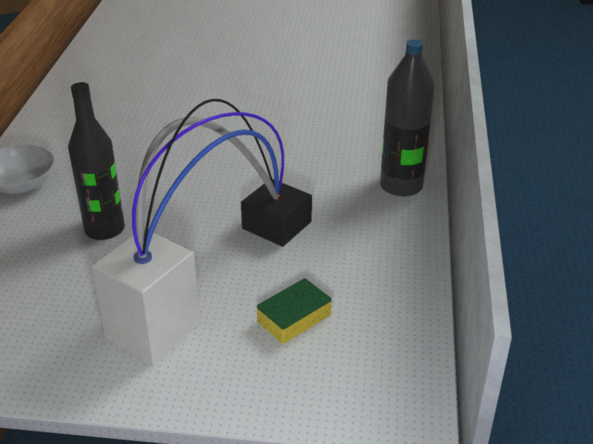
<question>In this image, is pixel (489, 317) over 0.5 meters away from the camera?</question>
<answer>Yes</answer>
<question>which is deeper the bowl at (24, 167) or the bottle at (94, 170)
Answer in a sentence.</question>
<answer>The bowl lies farther out.</answer>
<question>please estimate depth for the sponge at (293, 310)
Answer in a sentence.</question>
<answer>It's 1.36 meters away.</answer>
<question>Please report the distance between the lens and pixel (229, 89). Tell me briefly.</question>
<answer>Looks like 2.03 meters.</answer>
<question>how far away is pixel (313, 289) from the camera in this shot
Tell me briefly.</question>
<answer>Roughly 1.40 meters from the viewpoint.</answer>
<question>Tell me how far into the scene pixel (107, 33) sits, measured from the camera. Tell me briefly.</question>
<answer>About 2.27 meters.</answer>
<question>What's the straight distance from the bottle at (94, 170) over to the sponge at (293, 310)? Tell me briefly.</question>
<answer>Around 0.43 meters.</answer>
